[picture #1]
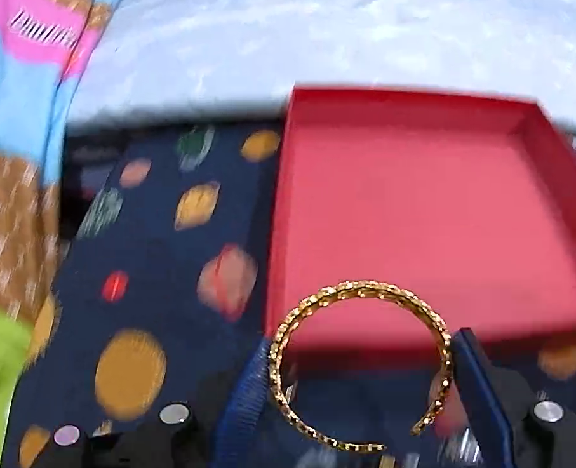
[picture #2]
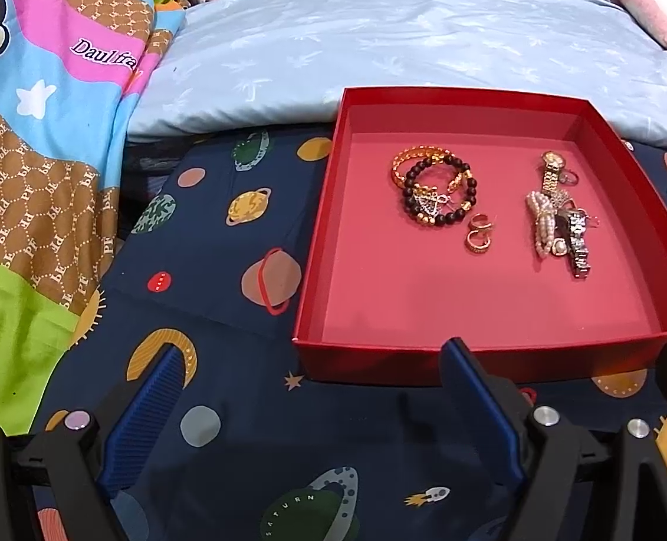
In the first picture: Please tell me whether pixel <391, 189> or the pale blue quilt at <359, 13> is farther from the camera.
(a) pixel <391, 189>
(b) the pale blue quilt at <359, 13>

b

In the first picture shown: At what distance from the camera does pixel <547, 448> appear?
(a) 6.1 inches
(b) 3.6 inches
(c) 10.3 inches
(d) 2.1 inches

d

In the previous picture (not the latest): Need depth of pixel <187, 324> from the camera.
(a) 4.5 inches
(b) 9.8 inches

b

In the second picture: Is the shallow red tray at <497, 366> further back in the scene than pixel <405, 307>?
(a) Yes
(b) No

b

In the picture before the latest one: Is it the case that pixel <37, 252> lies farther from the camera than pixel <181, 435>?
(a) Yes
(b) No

a

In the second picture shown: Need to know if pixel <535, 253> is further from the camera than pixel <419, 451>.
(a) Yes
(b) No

a

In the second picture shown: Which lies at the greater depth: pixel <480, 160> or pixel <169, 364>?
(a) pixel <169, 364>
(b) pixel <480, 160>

b

